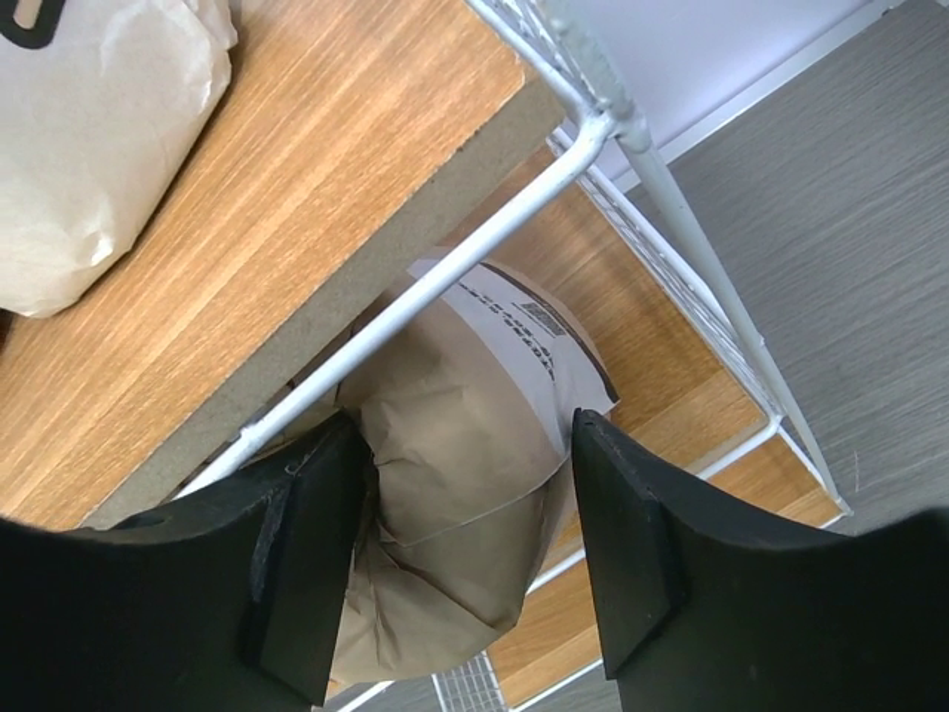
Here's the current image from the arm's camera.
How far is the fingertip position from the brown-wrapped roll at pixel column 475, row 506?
3.4 cm
